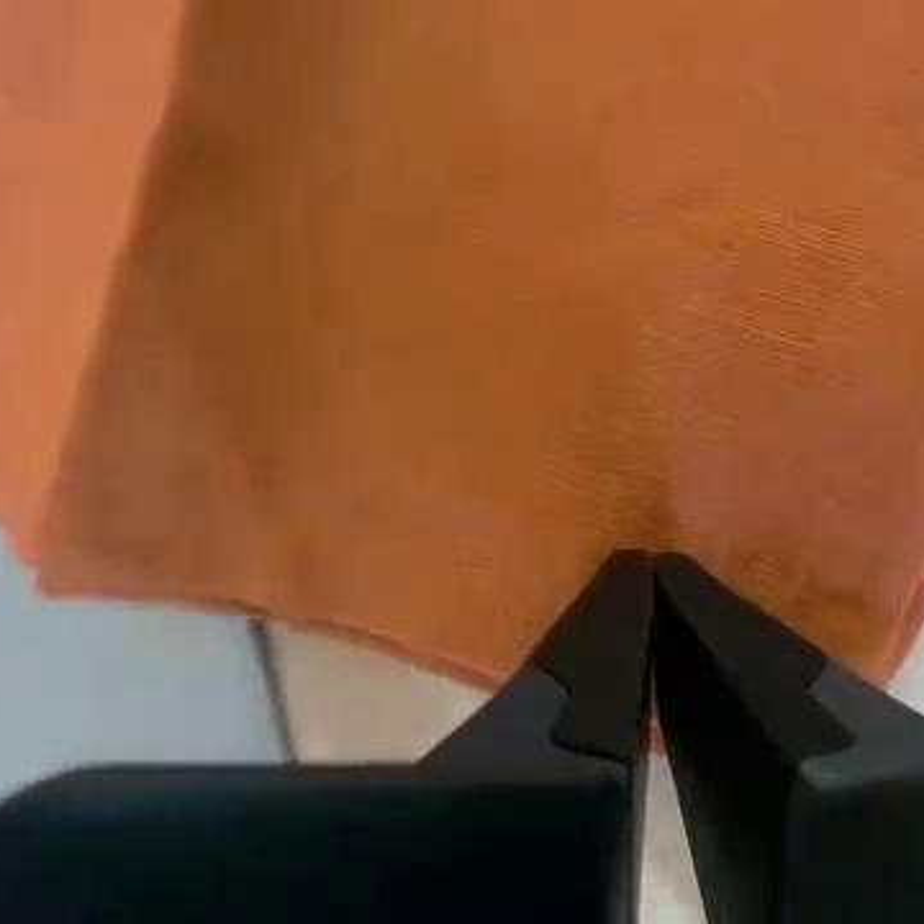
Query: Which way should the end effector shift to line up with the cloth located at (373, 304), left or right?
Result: left
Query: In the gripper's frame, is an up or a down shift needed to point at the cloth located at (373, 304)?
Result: up
